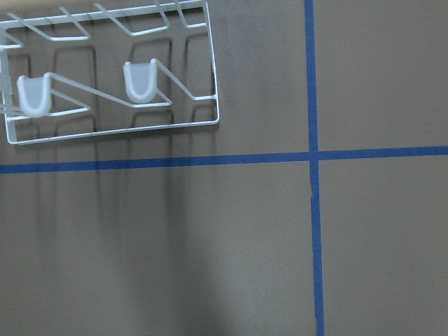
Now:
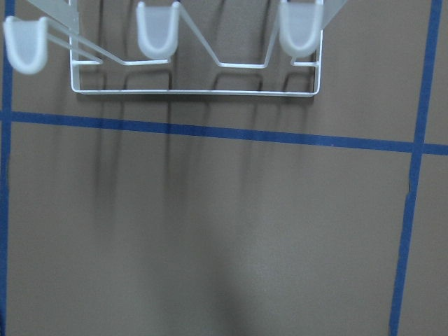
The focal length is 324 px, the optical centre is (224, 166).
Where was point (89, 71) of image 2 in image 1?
[24, 124]
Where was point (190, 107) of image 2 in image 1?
[114, 145]
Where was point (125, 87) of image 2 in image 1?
[56, 134]
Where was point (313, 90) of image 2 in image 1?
[215, 118]
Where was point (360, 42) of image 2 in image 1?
[251, 73]
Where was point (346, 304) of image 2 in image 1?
[274, 302]
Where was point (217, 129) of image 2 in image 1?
[140, 161]
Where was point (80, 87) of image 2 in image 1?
[17, 139]
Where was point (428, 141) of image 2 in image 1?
[321, 149]
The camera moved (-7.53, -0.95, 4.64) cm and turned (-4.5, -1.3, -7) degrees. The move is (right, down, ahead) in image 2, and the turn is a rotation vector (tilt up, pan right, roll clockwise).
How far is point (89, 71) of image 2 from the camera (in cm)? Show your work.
In image 1: (24, 124)
Lens distortion: small
Without the rotation = (24, 124) rotated by (4.5, 1.3, 7) degrees = (39, 75)
Shift in x = 39 − 89 = -50 px
Pixels from centre = 39 − 224 = -185 px
Depth = (focal length × move right − pixels from centre × move ahead) ÷ shift = (324 × (-7.53) − (-185) × 4.64) ÷ (-50) = (-2439.72 − (-858.4)) ÷ (-50) = -1581.32 ÷ (-50) = 31.6 cm
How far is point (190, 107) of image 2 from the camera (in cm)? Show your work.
In image 1: (114, 145)
Lens distortion: small
Without the rotation = (114, 145) rotated by (4.5, 1.3, 7) degrees = (126, 107)
Shift in x = 126 − 190 = -64 px
Pixels from centre = 126 − 224 = -98 px
Depth = (focal length × move right − pixels from centre × move ahead) ÷ shift = (324 × (-7.53) − (-98) × 4.64) ÷ (-64) = (-2439.72 − (-454.72)) ÷ (-64) = -1985 ÷ (-64) = 31.0 cm
